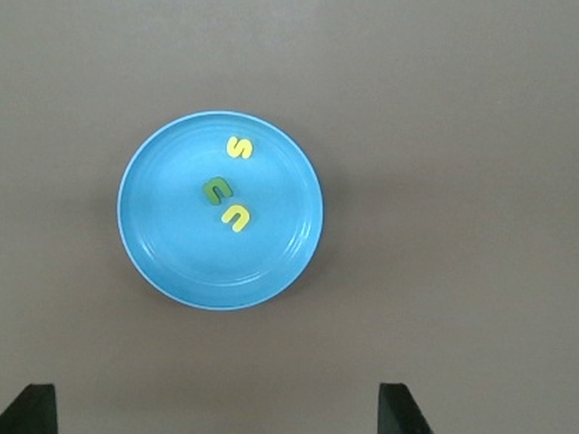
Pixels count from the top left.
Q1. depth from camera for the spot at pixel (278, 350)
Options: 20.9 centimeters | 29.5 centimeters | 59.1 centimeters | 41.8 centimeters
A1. 59.1 centimeters

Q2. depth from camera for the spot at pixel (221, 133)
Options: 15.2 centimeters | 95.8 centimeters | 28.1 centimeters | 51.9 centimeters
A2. 51.9 centimeters

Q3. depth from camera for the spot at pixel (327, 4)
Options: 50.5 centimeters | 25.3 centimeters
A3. 50.5 centimeters

